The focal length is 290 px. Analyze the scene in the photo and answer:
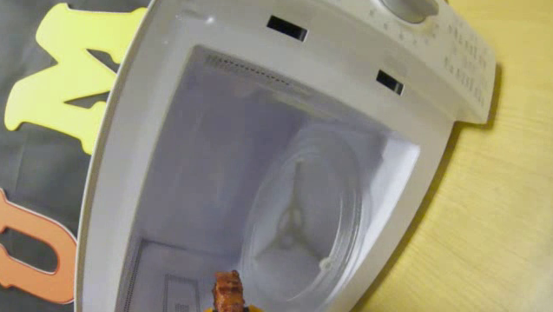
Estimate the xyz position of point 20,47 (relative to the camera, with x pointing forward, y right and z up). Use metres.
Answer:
(0.413, -0.582, 0.350)

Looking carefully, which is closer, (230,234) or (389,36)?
(389,36)

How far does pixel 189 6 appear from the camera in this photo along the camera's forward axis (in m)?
0.12

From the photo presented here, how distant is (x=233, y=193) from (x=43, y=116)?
461 millimetres

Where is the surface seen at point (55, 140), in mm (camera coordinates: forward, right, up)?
(456, -459, 60)

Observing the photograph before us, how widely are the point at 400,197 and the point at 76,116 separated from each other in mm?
586

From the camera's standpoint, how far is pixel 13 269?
43.1 centimetres

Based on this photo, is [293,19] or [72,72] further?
[72,72]

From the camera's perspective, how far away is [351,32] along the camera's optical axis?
0.486 feet

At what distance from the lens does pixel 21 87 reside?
42.4 centimetres

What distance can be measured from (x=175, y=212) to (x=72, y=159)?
0.907 ft

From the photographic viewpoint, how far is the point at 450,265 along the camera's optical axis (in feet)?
0.58

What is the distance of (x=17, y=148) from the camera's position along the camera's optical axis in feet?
1.40

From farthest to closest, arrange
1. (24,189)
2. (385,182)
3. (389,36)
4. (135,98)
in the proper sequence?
(24,189)
(385,182)
(389,36)
(135,98)

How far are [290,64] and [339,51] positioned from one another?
0.03m

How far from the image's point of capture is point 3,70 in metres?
0.41

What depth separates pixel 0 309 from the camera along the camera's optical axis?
1.319ft

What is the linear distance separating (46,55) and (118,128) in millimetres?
596

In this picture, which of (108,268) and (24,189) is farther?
(24,189)

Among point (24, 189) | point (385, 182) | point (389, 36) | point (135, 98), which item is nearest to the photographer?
point (135, 98)

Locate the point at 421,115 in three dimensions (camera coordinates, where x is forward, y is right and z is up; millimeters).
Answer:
(191, 111, 39)

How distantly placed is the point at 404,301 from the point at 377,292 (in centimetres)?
3.9

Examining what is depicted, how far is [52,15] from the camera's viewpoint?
0.42 meters
